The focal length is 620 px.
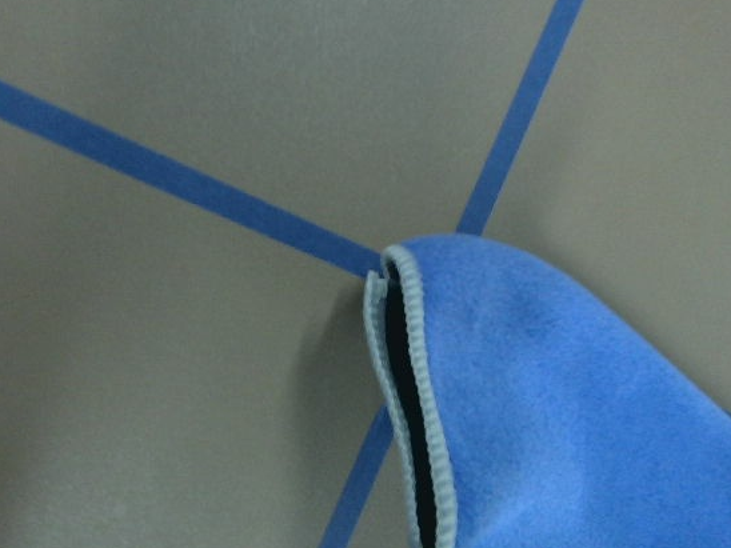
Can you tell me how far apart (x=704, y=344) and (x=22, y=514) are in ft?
0.917

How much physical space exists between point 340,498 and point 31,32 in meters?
0.192

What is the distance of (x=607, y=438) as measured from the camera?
23.9 centimetres

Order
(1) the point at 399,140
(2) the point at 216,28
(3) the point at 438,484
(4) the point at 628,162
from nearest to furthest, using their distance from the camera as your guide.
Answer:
(3) the point at 438,484
(2) the point at 216,28
(1) the point at 399,140
(4) the point at 628,162

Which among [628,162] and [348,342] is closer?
[348,342]

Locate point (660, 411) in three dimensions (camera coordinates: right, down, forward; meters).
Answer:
(0.119, 0.055, 0.246)

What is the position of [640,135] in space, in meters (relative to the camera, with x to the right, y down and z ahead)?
(0.116, -0.059, 0.257)

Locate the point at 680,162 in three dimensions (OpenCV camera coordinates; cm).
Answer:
(13.7, -4.9, 26.4)

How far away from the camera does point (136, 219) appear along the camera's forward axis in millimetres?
209

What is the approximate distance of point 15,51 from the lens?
7.68 inches

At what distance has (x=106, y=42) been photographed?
20.1 cm

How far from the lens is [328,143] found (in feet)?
0.732

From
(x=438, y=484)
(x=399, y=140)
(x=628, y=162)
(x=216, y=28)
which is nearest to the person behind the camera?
(x=438, y=484)

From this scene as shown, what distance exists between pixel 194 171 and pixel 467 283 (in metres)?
0.103

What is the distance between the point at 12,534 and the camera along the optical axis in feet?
0.682

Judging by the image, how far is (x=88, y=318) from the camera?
208 millimetres

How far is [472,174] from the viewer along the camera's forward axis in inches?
9.39

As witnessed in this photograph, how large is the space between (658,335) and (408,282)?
13.3cm

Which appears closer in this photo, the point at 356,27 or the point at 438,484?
the point at 438,484

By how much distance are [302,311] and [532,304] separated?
8.5cm

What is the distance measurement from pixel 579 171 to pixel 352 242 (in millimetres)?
100

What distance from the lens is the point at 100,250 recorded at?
0.207m

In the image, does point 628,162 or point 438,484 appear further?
point 628,162
